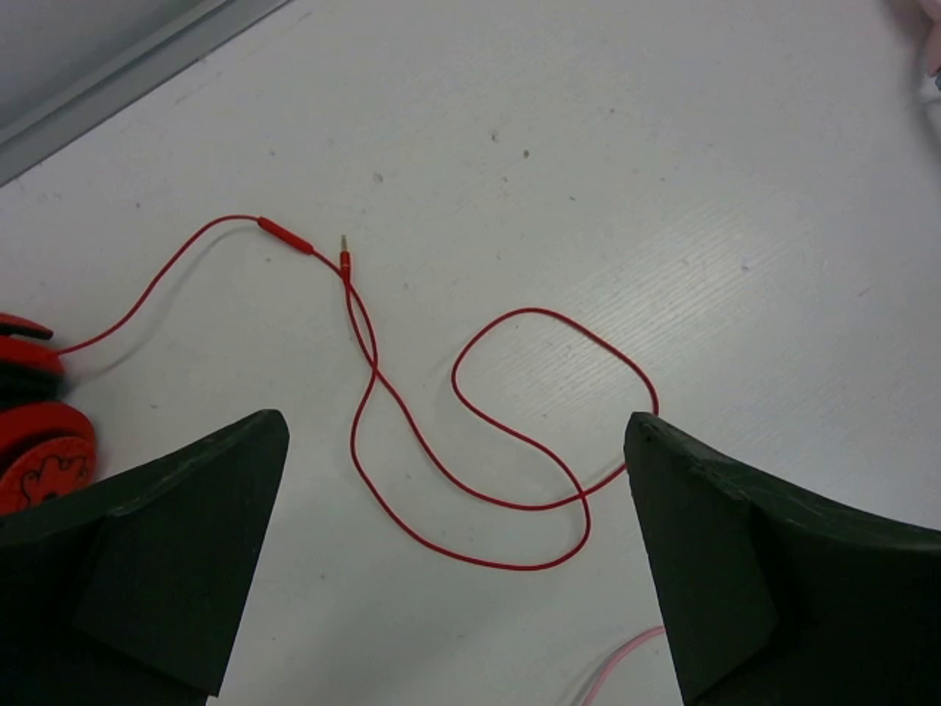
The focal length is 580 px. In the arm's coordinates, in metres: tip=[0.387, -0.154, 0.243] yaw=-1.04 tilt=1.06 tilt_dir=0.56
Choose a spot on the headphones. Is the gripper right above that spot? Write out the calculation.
Headphones: pixel (47, 437)
Spot straight below the gripper: (483, 447)
Offset right in the image ≈ -0.261 m
Offset up in the image ≈ 0.005 m
Image right, in the arm's axes = (cos(yaw), sin(yaw)) = (cos(-1.04), sin(-1.04)) = (0.506, -0.862)
Image up, in the arm's axes = (-sin(yaw), cos(yaw)) = (0.862, 0.506)
Move = offset right × image right + offset up × image up = -0.261 × (0.506, -0.862) + 0.005 × (0.862, 0.506) = (-0.128, 0.228) m
New position = tip + move = (0.387, -0.154) + (-0.128, 0.228) = (0.259, 0.074) m
Distance to move = √((-0.128)² + 0.228²) = 0.261 m
Lined up (within 0.02 m)? 0.261 ≥ 0.02, so no
